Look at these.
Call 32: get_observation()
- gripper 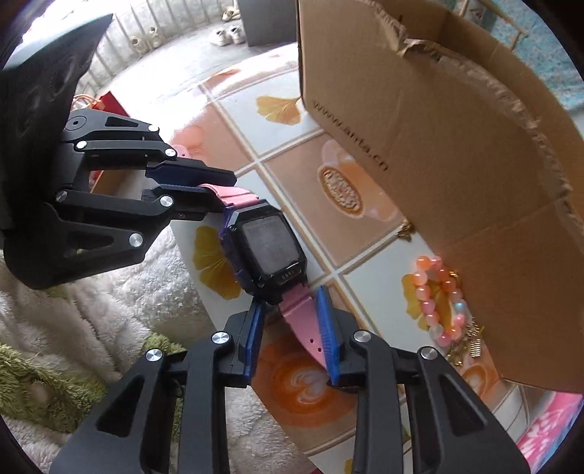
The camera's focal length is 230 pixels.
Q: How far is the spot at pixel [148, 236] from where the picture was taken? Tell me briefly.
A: Approximately 8.4 cm.
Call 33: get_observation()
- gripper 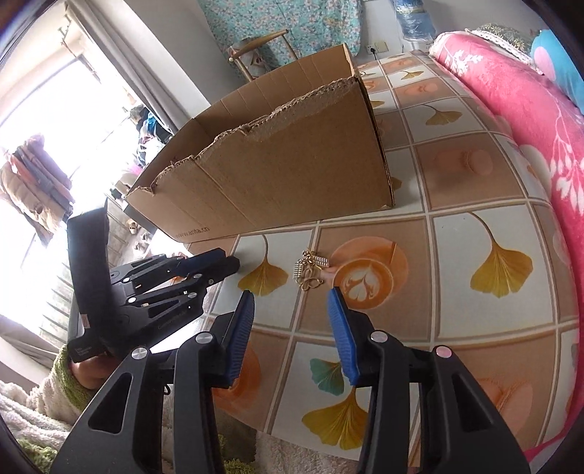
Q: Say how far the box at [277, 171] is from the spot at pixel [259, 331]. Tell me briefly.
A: Roughly 12.1 cm in a straight line.
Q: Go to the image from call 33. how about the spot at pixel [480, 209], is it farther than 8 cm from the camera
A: yes
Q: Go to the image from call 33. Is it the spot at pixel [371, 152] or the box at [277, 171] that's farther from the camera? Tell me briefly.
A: The box at [277, 171] sits farther back.
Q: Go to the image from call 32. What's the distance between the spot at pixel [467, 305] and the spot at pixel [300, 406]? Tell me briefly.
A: Close to 11.1 cm.
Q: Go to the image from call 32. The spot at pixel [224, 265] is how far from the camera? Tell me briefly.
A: Estimated at 11.6 cm.
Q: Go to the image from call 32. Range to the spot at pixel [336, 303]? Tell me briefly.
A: The spot at pixel [336, 303] sits about 10.5 cm away.
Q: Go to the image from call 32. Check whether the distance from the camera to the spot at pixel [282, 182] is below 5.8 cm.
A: no
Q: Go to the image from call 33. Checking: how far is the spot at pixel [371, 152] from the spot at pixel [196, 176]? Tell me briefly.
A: Best guess: 13.7 cm.
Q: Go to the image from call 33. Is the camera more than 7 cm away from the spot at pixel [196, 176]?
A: yes
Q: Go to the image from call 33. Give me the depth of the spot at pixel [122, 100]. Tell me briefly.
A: 171.0 cm or so.
